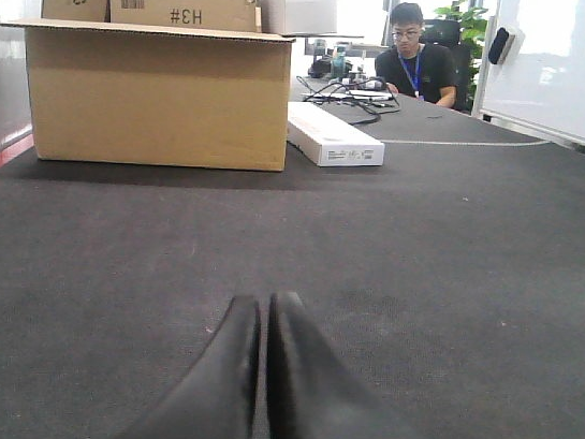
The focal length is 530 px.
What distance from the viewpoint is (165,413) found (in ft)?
0.24

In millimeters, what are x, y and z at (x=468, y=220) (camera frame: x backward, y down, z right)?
(-805, 1, 260)

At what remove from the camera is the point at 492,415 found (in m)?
0.40

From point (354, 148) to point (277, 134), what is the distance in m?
0.18

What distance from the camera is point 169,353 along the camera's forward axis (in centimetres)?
43.2

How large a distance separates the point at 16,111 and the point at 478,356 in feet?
3.54

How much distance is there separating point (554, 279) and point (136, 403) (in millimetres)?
478

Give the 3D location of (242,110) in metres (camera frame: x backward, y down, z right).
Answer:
(-0.939, -0.196, -0.090)

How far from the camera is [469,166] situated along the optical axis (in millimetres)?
1140

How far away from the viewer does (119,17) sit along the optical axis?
36.82 inches

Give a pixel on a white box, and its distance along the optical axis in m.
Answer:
[335,145], 1.047 m

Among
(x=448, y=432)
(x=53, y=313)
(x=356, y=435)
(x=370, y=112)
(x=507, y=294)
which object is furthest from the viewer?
(x=370, y=112)

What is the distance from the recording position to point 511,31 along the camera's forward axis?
166.3 cm

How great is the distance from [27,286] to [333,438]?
522 mm

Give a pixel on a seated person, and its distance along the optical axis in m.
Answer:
[413, 59], 3.157 m

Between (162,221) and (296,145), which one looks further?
(296,145)

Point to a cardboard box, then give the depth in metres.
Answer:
(156, 96), 0.915 metres

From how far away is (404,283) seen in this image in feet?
1.92

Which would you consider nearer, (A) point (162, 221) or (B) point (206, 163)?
(A) point (162, 221)

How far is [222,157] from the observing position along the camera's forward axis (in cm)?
96.6
